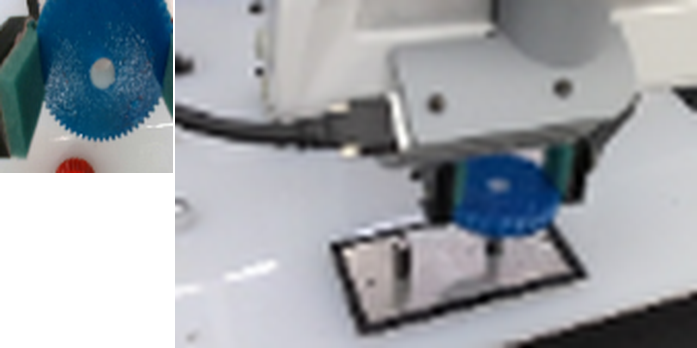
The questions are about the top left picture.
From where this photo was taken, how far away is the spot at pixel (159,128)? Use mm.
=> The spot at pixel (159,128) appears at a camera distance of 346 millimeters.
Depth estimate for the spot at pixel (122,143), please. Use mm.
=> In camera coordinates, the spot at pixel (122,143) has a depth of 355 millimeters.
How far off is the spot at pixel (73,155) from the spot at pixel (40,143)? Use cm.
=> Between the spot at pixel (40,143) and the spot at pixel (73,155), the distance is 9 centimeters.
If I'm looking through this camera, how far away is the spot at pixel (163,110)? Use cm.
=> The spot at pixel (163,110) sits 33 centimeters from the camera.
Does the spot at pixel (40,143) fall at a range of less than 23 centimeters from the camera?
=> no
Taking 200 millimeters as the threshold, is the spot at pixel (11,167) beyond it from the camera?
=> yes
